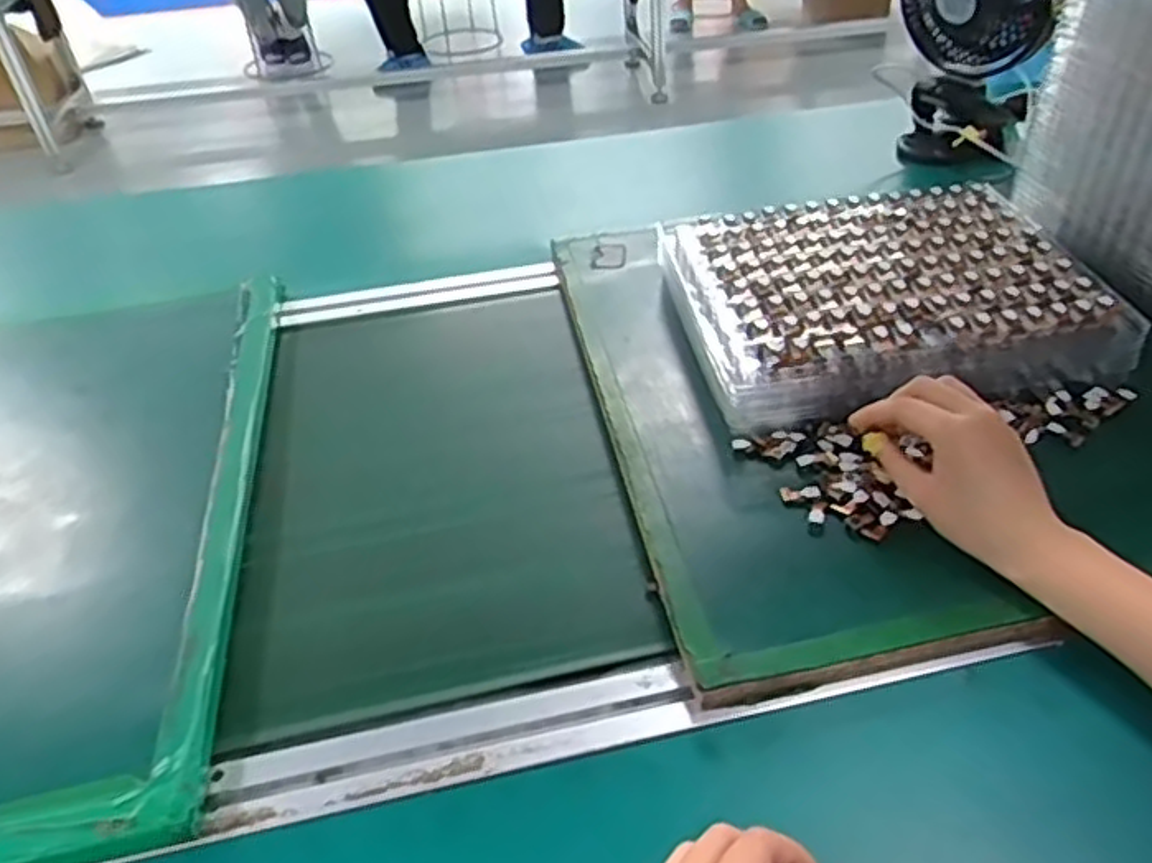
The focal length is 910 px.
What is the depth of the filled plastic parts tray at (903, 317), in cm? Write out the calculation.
Edge pixels: (701, 370), (1139, 311)
Physical size ≈ 32.3 cm
Apparent size = √((1139 - 701)² + (370 - 311)²) = 442 px
Distance = focal length × physical size / apparent size = 910 × 32.3 / 442 = 66.5 cm
